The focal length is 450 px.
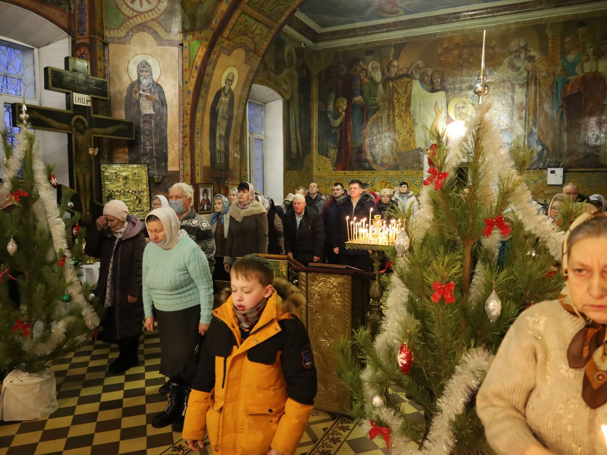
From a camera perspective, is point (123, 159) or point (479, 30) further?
point (479, 30)

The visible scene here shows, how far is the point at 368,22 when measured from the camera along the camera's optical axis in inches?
528

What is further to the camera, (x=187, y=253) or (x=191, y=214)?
(x=191, y=214)

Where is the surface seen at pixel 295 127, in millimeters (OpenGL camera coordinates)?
(-236, 3041, -13585)

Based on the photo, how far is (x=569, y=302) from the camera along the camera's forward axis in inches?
48.7

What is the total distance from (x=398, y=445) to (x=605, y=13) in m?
13.4

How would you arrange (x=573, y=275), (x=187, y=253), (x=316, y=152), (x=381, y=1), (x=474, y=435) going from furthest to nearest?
(x=316, y=152) > (x=381, y=1) > (x=187, y=253) > (x=474, y=435) > (x=573, y=275)

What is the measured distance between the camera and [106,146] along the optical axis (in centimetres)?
710

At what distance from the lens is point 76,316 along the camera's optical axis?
12.6 feet

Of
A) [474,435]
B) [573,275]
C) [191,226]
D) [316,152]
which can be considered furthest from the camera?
[316,152]

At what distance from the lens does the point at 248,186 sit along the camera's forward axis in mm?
5264

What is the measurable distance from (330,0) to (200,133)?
20.8ft

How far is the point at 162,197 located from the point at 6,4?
12.1ft

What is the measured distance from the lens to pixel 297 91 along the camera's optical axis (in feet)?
44.6

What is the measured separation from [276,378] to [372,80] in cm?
1297

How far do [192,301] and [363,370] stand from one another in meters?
1.50

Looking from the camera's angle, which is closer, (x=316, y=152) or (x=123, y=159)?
(x=123, y=159)

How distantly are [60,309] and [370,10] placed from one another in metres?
11.8

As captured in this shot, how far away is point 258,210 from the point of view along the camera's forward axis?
5.28 meters

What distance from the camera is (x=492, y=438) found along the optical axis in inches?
50.0

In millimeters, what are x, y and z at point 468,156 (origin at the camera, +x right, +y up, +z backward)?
(689, 298, -1851)

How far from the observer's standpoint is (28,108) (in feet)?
18.0

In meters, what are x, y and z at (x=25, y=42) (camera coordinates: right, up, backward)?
(-4.17, 2.78, -6.77)
